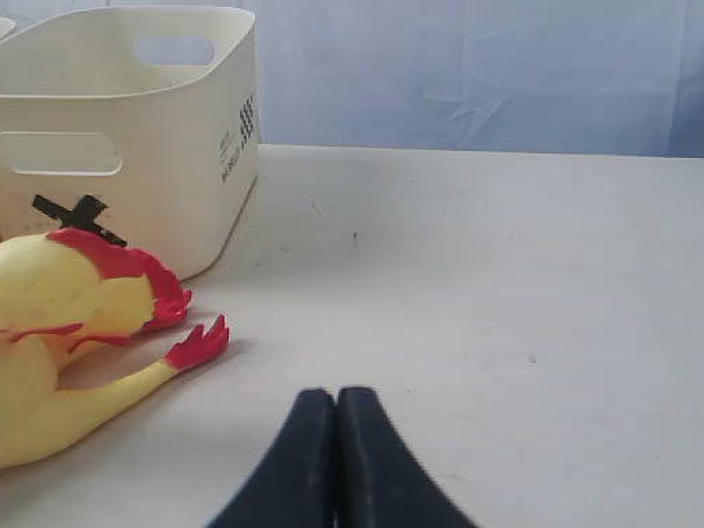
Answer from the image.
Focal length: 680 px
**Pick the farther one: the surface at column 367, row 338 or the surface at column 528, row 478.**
It would be the surface at column 367, row 338.

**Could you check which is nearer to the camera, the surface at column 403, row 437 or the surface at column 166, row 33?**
The surface at column 403, row 437 is closer to the camera.

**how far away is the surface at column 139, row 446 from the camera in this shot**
Its depth is about 14.1 inches.

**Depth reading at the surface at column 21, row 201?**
Approximately 17.3 inches.

